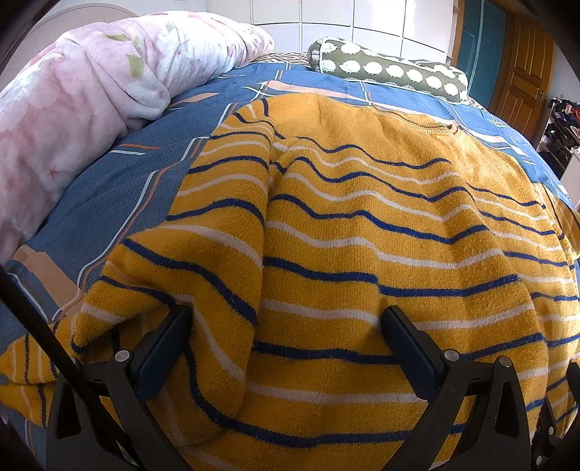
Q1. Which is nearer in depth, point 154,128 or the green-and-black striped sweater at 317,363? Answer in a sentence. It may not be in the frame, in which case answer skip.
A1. skip

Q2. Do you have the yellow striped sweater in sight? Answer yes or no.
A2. yes

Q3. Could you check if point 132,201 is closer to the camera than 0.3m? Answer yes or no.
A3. yes

